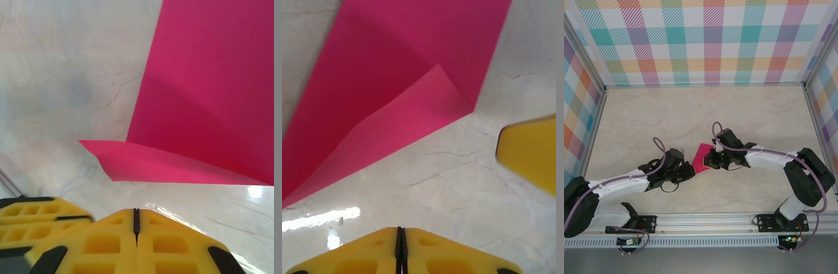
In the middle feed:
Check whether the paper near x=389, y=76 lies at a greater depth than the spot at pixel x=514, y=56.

no

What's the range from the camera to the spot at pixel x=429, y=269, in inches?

around 3 in

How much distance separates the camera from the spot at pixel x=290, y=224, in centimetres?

around 12 cm

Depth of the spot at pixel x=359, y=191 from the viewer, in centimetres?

around 14 cm

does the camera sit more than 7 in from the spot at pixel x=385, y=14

no

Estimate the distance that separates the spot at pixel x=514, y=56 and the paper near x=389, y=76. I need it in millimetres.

around 129 mm

